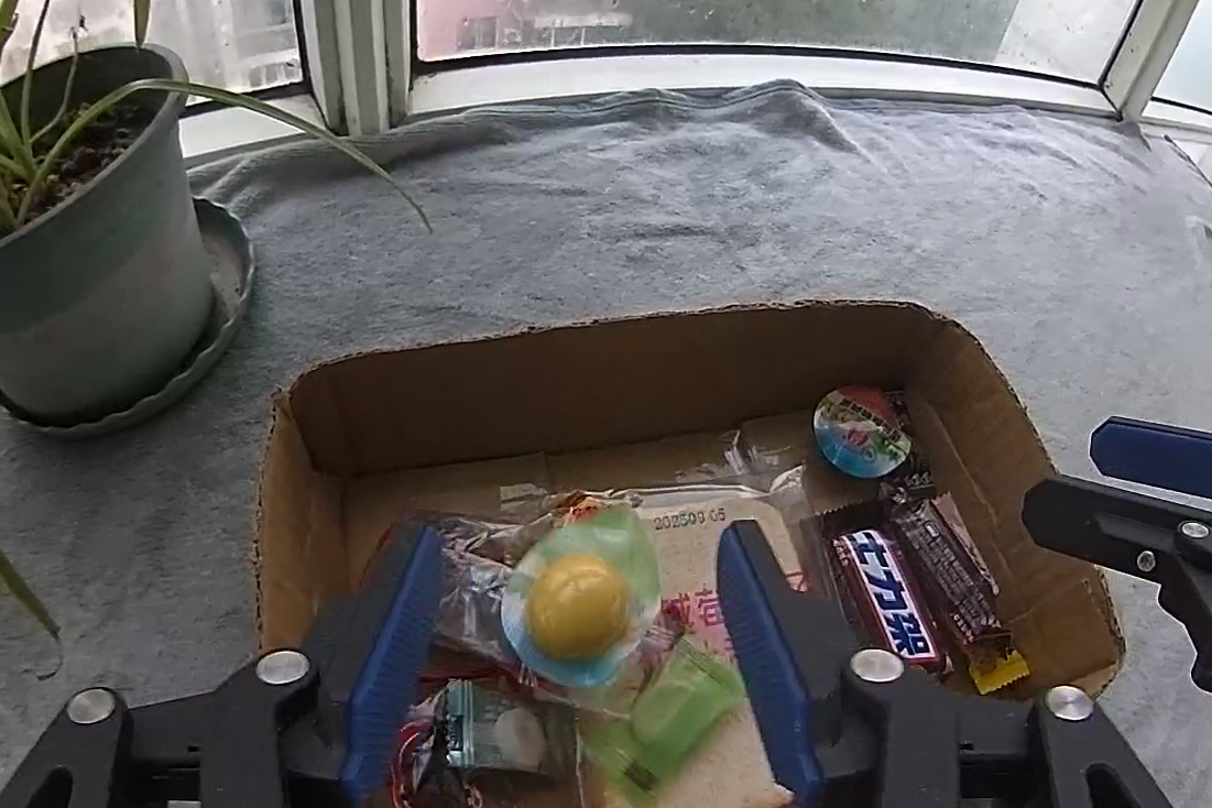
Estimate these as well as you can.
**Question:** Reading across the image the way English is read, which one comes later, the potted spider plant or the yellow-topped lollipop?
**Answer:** The yellow-topped lollipop.

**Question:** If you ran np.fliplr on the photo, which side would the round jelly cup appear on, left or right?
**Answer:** Left.

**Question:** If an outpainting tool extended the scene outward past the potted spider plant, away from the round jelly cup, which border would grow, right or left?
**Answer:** Left.

